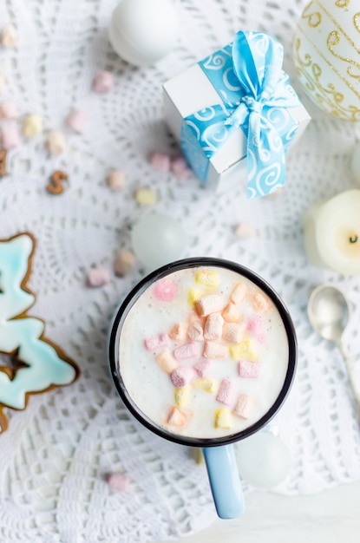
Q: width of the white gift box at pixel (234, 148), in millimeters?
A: 52 mm.
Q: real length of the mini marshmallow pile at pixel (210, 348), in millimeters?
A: 69 mm.
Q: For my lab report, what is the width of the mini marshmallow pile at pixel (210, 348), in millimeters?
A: 49 mm.
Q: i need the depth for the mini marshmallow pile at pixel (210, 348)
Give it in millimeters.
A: 435 mm.
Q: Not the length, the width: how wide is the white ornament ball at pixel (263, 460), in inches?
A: 1.0 in.
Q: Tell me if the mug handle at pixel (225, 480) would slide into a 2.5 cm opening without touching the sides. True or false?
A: True.
